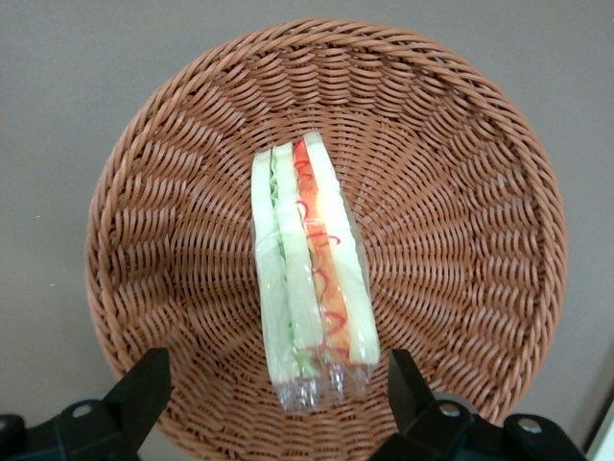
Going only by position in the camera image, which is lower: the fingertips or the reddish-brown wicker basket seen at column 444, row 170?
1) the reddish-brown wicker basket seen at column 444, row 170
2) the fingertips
2)
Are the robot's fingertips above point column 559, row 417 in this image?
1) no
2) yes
2)
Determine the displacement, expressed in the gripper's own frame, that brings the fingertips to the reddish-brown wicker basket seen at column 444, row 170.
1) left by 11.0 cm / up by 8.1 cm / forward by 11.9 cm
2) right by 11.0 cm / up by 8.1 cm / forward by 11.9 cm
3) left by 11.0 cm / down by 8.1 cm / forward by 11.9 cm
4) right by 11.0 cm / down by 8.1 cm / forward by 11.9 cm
2)
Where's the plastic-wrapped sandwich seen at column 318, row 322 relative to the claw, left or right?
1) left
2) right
2)
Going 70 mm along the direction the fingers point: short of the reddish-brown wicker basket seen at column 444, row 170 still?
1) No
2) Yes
2)
